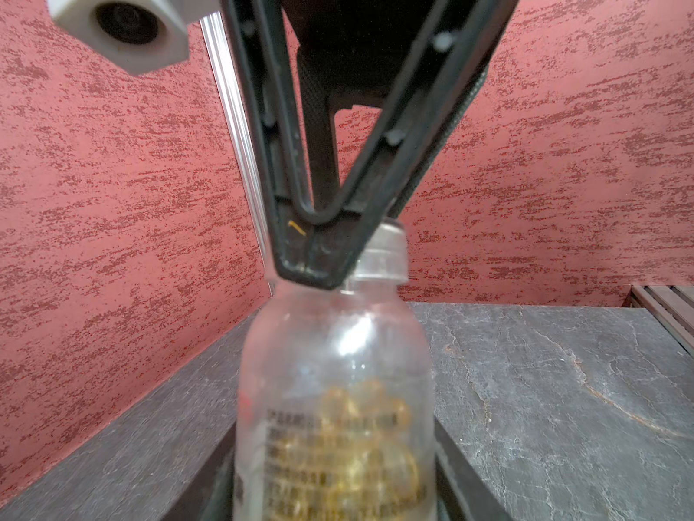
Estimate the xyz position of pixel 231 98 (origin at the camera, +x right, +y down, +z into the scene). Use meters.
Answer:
(-0.268, -0.350, 0.663)

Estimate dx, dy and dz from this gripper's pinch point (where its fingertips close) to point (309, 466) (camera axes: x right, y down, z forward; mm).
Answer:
(-2, -14, -38)

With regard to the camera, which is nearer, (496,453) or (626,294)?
(496,453)

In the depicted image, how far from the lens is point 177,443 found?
362 mm

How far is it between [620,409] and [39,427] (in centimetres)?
68.9

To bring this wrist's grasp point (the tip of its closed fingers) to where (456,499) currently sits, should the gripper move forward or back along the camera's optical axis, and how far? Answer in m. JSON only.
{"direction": "back", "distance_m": 0.030}

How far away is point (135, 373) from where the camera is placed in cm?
47.6

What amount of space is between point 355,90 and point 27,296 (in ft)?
1.632

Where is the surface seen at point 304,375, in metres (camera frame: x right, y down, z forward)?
(-0.009, 0.022, 0.060)

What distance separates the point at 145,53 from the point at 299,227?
10.8cm

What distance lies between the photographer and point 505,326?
471mm

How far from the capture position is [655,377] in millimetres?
338

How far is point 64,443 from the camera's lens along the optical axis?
391 millimetres

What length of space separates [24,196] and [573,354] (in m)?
0.732

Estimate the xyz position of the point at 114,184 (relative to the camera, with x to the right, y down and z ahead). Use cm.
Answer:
(-37.5, -11.4, 45.4)

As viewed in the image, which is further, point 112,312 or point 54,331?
point 112,312

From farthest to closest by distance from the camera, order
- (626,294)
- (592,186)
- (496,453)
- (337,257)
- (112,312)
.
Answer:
1. (626,294)
2. (592,186)
3. (112,312)
4. (496,453)
5. (337,257)

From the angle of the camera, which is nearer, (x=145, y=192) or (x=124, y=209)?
(x=124, y=209)

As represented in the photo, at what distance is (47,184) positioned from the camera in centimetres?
37.9

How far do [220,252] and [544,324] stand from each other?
621mm

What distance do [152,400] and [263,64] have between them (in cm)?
54.4

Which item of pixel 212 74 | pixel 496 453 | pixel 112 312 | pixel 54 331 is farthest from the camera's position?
pixel 212 74

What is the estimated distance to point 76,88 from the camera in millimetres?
411

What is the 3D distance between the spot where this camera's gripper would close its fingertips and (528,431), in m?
0.302

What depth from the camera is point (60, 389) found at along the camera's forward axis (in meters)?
0.388

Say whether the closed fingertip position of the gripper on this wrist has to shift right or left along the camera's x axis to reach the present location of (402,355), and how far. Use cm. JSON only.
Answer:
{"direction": "right", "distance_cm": 1.7}

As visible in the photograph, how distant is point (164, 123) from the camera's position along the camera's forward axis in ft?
1.757
